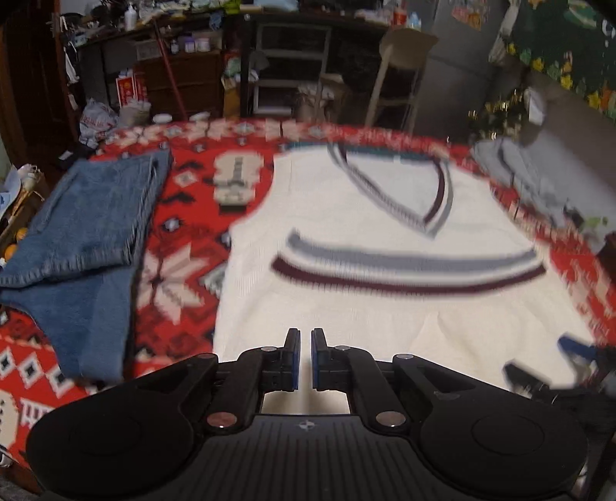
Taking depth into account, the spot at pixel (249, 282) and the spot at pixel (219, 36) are 164 cm apart.
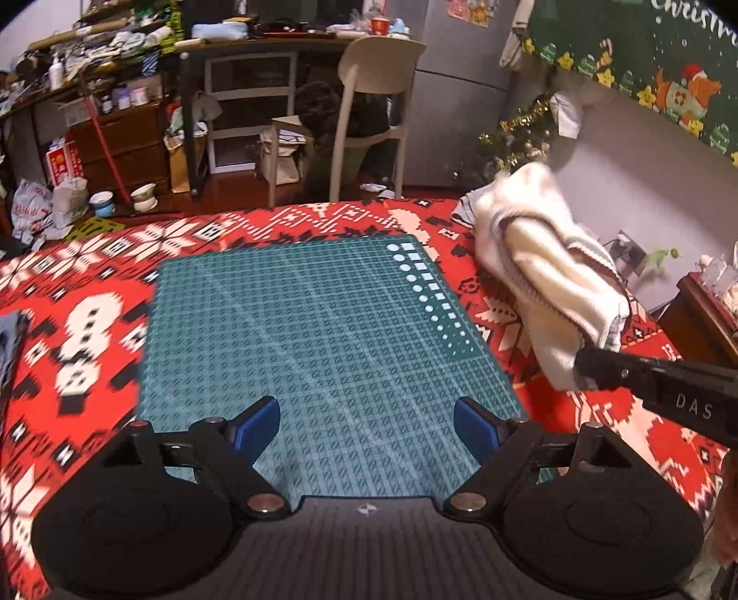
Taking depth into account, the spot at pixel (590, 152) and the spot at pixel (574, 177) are 15 cm apart.
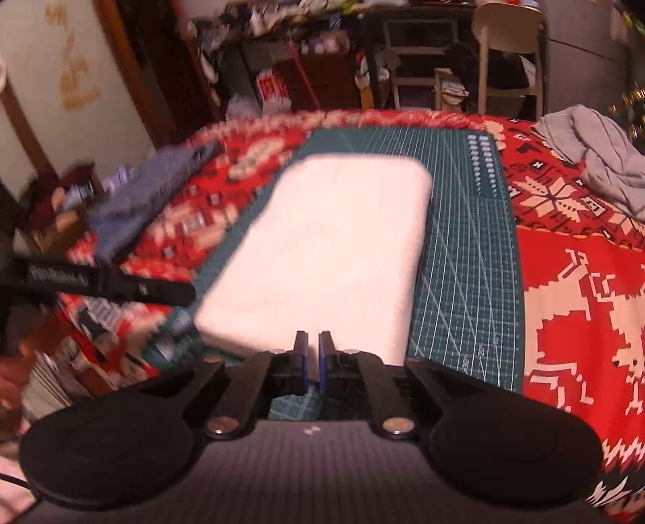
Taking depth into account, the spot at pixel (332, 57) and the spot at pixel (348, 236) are 169 cm apart.
